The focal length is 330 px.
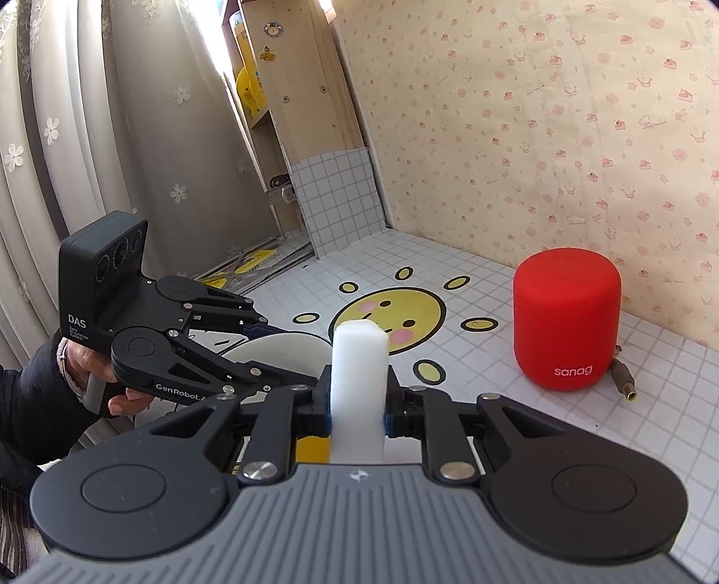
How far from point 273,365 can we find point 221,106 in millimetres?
569

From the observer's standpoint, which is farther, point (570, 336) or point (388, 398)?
point (570, 336)

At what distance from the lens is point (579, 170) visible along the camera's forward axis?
0.226 meters

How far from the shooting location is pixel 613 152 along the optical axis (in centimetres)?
18.8

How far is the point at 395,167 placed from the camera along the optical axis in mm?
478

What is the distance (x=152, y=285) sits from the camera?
0.235m

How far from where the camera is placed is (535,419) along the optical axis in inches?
2.90

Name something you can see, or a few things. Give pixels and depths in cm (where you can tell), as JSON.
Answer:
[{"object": "white sponge block", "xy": [360, 382], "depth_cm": 10.1}, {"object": "bowl", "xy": [279, 355], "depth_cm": 24.0}, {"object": "cable plug", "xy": [625, 382]}]

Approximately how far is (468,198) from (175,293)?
0.334m

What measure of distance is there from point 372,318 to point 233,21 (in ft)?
1.853

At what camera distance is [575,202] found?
0.806 feet

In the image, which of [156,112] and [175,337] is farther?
[156,112]

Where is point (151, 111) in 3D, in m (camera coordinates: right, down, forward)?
(-0.386, -0.336, 0.463)

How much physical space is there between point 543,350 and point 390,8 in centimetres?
40.9

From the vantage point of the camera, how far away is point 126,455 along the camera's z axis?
50mm

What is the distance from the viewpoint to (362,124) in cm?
49.3

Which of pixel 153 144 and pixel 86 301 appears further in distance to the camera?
pixel 153 144

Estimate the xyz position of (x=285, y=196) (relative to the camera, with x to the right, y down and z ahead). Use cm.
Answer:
(-11.3, -14.7, 48.7)
